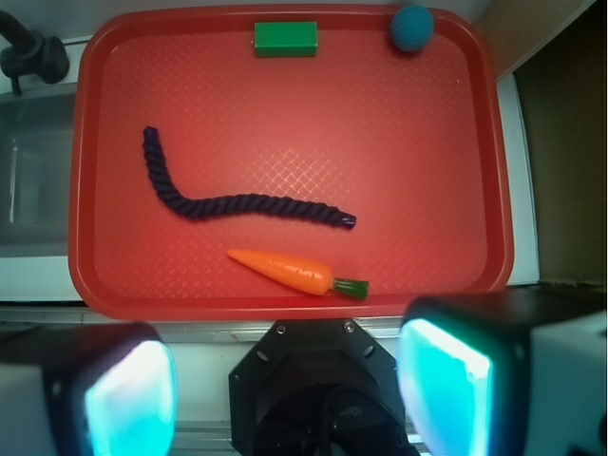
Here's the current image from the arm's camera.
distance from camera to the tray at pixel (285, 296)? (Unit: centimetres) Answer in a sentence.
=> In this image, the depth of the tray at pixel (285, 296) is roughly 28.5 centimetres.
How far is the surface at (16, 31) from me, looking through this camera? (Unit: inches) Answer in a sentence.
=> The distance from the camera to the surface at (16, 31) is 10.0 inches.
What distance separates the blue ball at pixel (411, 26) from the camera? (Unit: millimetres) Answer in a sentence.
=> The blue ball at pixel (411, 26) is at a depth of 285 millimetres.
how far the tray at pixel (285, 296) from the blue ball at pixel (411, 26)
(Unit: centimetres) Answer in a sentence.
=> The real-world distance between the tray at pixel (285, 296) and the blue ball at pixel (411, 26) is approximately 28.3 centimetres.
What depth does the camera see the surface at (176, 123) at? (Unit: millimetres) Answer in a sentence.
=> From where the picture was taken, the surface at (176, 123) is about 299 millimetres away.
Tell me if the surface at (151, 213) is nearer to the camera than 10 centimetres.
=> nope
